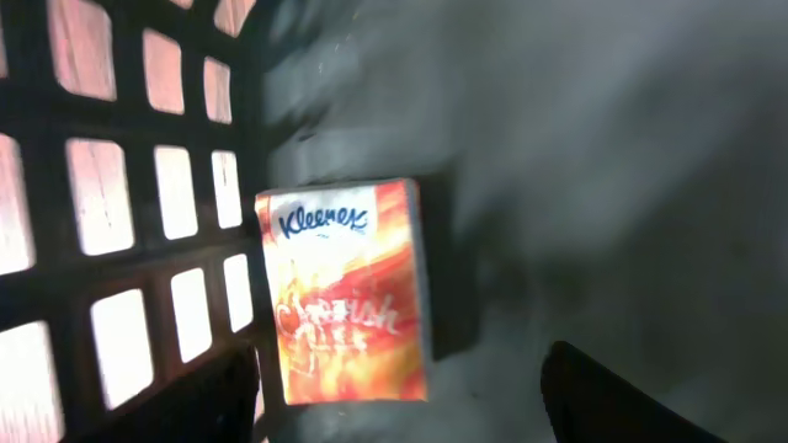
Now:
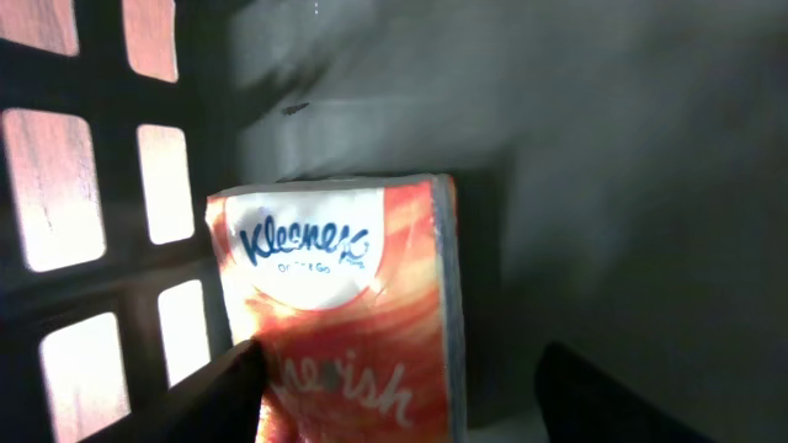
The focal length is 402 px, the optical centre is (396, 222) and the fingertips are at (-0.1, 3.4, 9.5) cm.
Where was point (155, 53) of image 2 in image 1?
[219, 104]
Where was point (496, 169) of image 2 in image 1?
[446, 174]
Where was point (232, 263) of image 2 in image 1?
[271, 239]
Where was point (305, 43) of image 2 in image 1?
[313, 93]
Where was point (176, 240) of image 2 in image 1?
[234, 226]
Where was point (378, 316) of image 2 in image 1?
[373, 265]
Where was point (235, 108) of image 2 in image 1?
[266, 138]
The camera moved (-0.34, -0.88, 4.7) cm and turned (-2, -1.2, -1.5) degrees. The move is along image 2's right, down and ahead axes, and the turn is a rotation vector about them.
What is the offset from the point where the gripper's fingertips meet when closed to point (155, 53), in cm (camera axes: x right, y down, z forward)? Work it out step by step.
Match in image 1: (219, 104)
Lens distortion: small
Without the rotation = (219, 104) rotated by (2, 1.2, 1.5) degrees = (230, 85)
Disparity in x = 230 - 155 = 75 px
Pixels from centre = 230 - 396 = -166 px
Depth = (focal length × move right - pixels from centre × move ahead) / disparity = (402 × (-0.34) - (-166) × 4.7) / 75 = (-136.68 - (-780.2)) / 75 = 643.52 / 75 = 8.6 cm
Right of the camera = (x - centre x) × depth / focal length = (155 - 396) × 8.6 / 402 = -5.2 cm
Down from the camera = (y - centre y) × depth / focal length = (53 - 222) × 8.6 / 402 = -3.6 cm
Offset = (right, down, depth) - fingertips = (-5.2, -3.6, 8.6) - (-0.1, 3.4, 9.5) = (-5.1, -7.0, -0.9) cm
Between the fingers? no
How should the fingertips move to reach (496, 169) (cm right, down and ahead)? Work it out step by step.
Match in image 1: (446, 174)
Lens distortion: small
Without the rotation = (446, 174) rotated by (2, 1.2, 1.5) degrees = (456, 161)
Disparity in x = 456 - 496 = -40 px
Pixels from centre = 456 - 396 = 60 px
Depth = (focal length × move right - pixels from centre × move ahead) / disparity = (402 × (-0.34) - 60 × 4.7) / (-40) = (-136.68 - 282) / (-40) = -418.68 / (-40) = 10.5 cm
Right of the camera = (x - centre x) × depth / focal length = (496 - 396) × 10.5 / 402 = 2.6 cm
Down from the camera = (y - centre y) × depth / focal length = (169 - 222) × 10.5 / 402 = -1.4 cm
Offset = (right, down, depth) - fingertips = (2.6, -1.4, 10.5) - (-0.1, 3.4, 9.5) = (2.7, -4.8, 1.0) cm
Between the fingers? no
